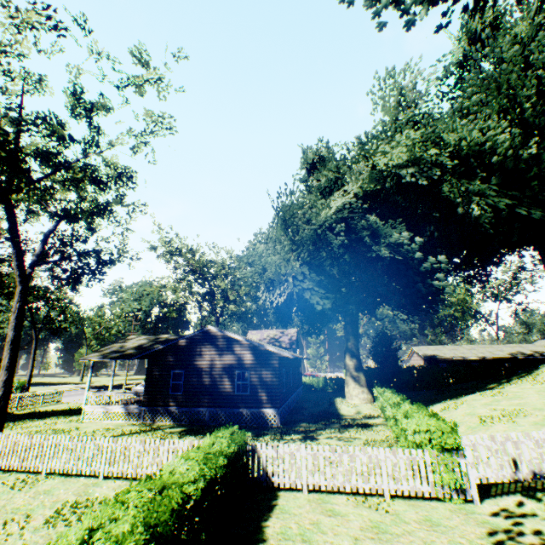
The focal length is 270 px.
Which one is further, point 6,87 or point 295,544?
point 6,87

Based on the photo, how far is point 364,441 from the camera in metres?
14.3

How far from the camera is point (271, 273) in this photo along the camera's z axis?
25359 millimetres

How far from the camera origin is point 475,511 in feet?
25.2

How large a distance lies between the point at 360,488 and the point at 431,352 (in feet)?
162

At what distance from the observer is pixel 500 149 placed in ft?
55.6

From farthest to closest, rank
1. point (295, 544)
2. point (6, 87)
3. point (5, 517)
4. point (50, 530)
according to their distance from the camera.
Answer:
point (6, 87) > point (5, 517) > point (50, 530) > point (295, 544)

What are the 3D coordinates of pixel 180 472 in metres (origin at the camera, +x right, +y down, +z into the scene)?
(-2.03, 4.38, 5.98)

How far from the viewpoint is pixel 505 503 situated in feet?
26.2

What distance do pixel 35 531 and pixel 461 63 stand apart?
40.5 metres

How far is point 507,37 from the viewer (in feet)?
41.0

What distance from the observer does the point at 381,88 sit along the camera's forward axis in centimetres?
2133

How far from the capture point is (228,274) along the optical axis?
45.2 metres

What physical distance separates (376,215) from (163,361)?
768 inches

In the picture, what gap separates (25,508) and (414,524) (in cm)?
1113

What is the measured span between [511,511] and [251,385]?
14140mm

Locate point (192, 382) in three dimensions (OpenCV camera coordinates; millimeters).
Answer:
(-5812, 8049, 19891)

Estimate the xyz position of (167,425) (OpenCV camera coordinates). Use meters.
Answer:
(-7.29, 10.60, 18.89)

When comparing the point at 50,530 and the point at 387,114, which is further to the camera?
the point at 387,114

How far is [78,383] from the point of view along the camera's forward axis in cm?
6175

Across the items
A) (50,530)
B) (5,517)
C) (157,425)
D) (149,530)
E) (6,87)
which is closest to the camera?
(149,530)

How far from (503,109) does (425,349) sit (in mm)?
46203

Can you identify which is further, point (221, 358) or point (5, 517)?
point (221, 358)
